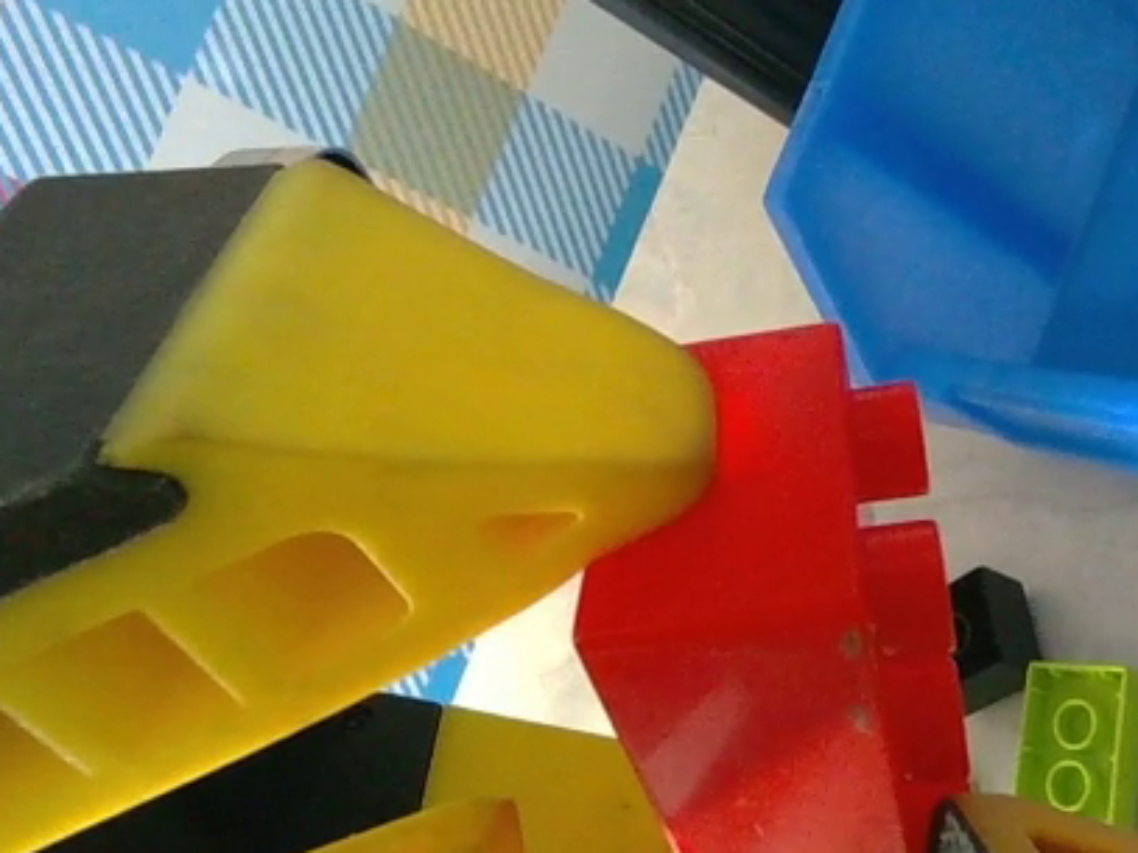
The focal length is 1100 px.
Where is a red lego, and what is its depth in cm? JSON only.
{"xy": [764, 644], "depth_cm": 7.1}
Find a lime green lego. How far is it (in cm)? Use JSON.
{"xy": [1080, 764], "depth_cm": 28.4}
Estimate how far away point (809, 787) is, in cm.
8.1
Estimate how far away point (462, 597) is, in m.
0.074
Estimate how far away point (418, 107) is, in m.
0.654
